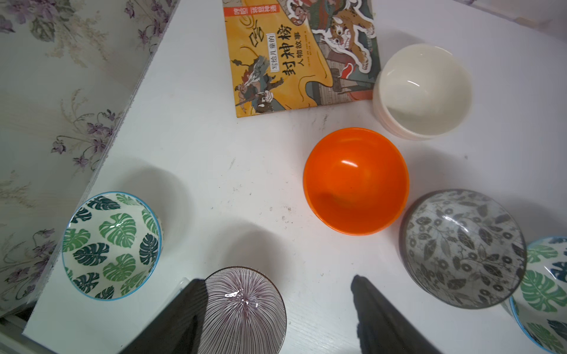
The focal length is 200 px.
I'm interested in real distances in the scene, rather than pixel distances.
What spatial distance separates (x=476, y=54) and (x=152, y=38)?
55.7 cm

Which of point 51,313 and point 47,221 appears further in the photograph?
point 47,221

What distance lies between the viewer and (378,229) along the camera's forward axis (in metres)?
0.211

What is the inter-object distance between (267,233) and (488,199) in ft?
0.858

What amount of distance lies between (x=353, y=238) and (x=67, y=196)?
1.528 ft

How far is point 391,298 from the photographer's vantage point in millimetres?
278

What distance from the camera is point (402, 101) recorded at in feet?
1.011

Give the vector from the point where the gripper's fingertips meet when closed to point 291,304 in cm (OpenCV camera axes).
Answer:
(1.6, 12.2, 18.6)

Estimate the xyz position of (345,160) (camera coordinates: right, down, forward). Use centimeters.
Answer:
(8.9, -1.7, 26.8)

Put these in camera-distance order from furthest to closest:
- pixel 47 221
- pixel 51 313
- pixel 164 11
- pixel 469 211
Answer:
pixel 164 11 → pixel 47 221 → pixel 51 313 → pixel 469 211

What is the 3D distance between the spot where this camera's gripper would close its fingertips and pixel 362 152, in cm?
20.1

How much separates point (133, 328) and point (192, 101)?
1.060 feet

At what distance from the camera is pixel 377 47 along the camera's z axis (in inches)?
12.55

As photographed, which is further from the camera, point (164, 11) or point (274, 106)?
point (164, 11)

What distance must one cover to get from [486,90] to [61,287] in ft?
2.289

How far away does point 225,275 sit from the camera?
0.799 ft

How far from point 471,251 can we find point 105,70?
57.7 cm

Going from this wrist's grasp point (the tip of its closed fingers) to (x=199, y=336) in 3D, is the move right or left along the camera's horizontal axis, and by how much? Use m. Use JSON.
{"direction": "left", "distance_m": 0.035}

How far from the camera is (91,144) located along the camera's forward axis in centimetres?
34.1

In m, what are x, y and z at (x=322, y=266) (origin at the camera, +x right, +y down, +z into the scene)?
(0.061, 0.123, 0.285)

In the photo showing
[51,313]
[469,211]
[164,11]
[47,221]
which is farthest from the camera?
[164,11]

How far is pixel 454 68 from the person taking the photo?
25.3 cm

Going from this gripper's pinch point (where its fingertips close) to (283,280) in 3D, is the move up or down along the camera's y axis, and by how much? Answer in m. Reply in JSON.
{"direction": "down", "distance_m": 0.092}

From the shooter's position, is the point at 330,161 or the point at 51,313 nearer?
the point at 330,161

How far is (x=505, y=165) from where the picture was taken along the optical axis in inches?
11.58

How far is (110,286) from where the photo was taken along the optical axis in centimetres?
24.7

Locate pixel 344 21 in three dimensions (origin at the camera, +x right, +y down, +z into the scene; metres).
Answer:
(0.101, -0.224, 0.311)
